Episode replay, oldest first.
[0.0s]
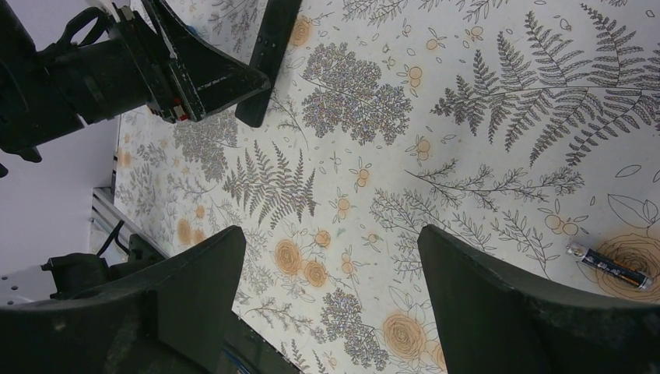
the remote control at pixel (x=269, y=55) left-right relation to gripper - Left
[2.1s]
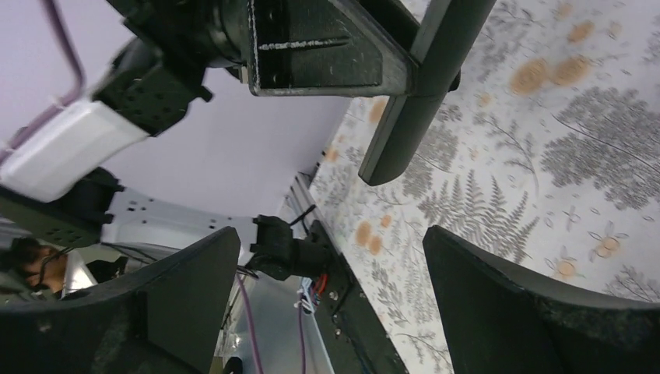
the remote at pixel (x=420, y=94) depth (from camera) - 6 in
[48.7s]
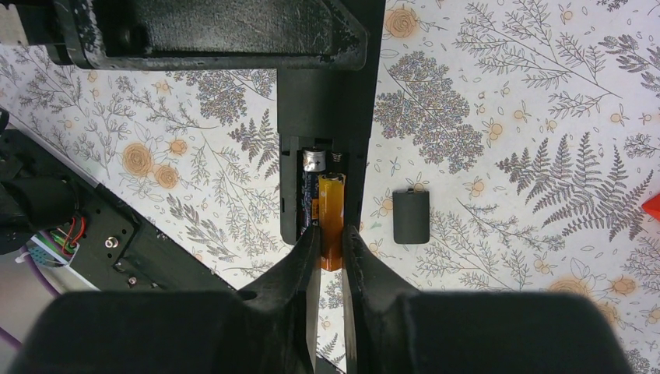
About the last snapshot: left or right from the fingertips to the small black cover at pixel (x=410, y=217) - Right
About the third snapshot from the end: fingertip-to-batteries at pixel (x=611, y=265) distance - 7 in
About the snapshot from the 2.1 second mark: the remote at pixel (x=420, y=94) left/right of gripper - Right
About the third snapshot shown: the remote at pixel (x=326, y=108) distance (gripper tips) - 2 in
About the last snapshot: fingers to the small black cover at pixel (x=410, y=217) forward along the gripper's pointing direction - 5 in
